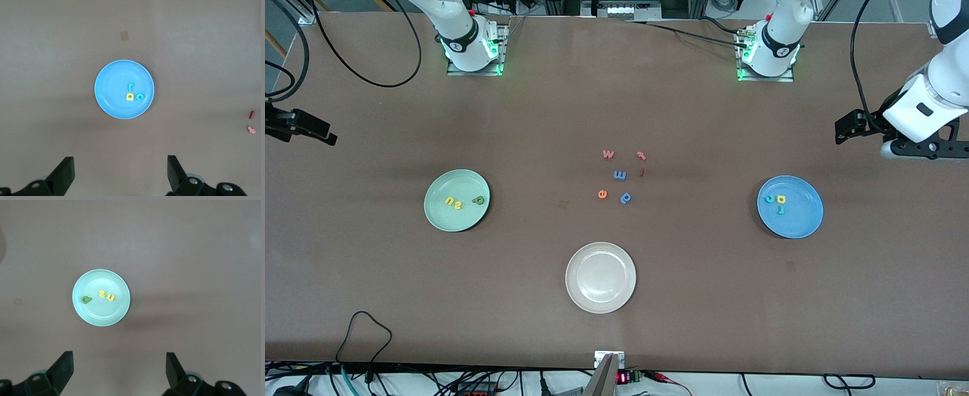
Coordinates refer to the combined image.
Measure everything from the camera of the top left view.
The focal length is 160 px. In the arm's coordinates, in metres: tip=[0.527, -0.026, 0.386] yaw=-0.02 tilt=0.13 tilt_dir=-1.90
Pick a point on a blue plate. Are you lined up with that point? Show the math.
Blue plate: at (110, 87)
Spot straight below the gripper: (133, 93)
Error right in the image ≈ -0.076 m
Error up in the image ≈ 0.021 m
Image right, in the arm's axes = (cos(yaw), sin(yaw)) = (cos(-0.02), sin(-0.02)) = (1.000, -0.020)
Image up, in the arm's axes = (-sin(yaw), cos(yaw)) = (0.020, 1.000)
Move = error right × image right + error up × image up = -0.076 × (1.000, -0.020) + 0.021 × (0.020, 1.000) = (-0.076, 0.023) m
Goal = tip + move = (0.527, -0.026) + (-0.076, 0.023) = (0.451, -0.003) m
Distance to move = √((-0.076)² + 0.023²) = 0.079 m
Lined up (within 0.02 m)? 0.079 ≥ 0.02, so no
